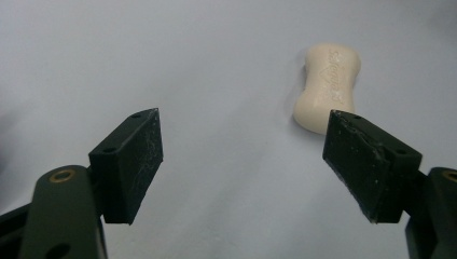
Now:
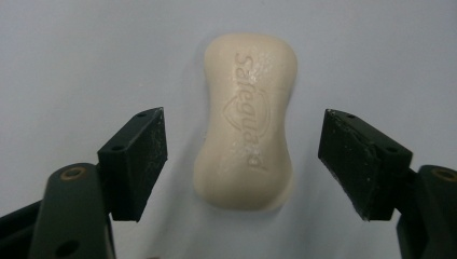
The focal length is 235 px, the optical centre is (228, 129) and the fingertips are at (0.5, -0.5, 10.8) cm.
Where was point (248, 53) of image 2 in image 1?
[336, 50]
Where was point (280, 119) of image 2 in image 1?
[351, 84]
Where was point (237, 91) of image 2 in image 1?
[329, 65]
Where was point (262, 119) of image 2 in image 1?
[341, 80]
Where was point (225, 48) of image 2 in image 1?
[322, 46]
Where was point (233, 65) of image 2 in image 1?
[327, 53]
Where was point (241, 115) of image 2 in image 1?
[330, 76]
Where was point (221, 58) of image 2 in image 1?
[320, 50]
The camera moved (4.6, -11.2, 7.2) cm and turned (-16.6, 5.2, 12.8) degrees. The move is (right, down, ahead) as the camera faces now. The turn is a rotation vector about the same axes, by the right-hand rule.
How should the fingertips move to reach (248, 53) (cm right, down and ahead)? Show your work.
Match in image 1: (336, 50)
Lens distortion: small
With the camera's turn undone = (336, 50) rotated by (16.6, -5.2, -12.8) degrees = (296, -56)
Parallax in y = -56 - 53 = -109 px
Pixels from centre = -56 - 129 = -185 px
Depth = (focal length * move down - pixels from centre * move ahead) / parallax = (235 * (-11.2) - (-185) * 7.2) / (-109) = (-2632 - (-1332)) / (-109) = -1300 / (-109) = 11.9 cm
Right of the camera = (x - centre x) * depth / focal length = (248 - 228) * 11.9 / 235 = 1.0 cm
Down from the camera = (y - centre y) * depth / focal length = (53 - 129) * 11.9 / 235 = -3.8 cm
From the fingertips = (right, down, depth) - fingertips = (1.0, -3.8, 11.9) - (0.5, -0.5, 10.8) = (0.5, -3.3, 1.1) cm
If I closed now, would that point be between the fingertips? no
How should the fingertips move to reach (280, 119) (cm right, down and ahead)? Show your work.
Match in image 1: (351, 84)
Lens distortion: small
With the camera's turn undone = (351, 84) rotated by (16.6, -5.2, -12.8) degrees = (316, -16)
Parallax in y = -16 - 119 = -135 px
Pixels from centre = -16 - 129 = -145 px
Depth = (focal length * move down - pixels from centre * move ahead) / parallax = (235 * (-11.2) - (-145) * 7.2) / (-135) = (-2632 - (-1044)) / (-135) = -1588 / (-135) = 11.8 cm
Right of the camera = (x - centre x) * depth / focal length = (280 - 228) * 11.8 / 235 = 2.6 cm
Down from the camera = (y - centre y) * depth / focal length = (119 - 129) * 11.8 / 235 = -0.5 cm
From the fingertips = (right, down, depth) - fingertips = (2.6, -0.5, 11.8) - (0.5, -0.5, 10.8) = (2.1, 0.0, 1.0) cm
If I closed now, would that point be between the fingertips? maybe
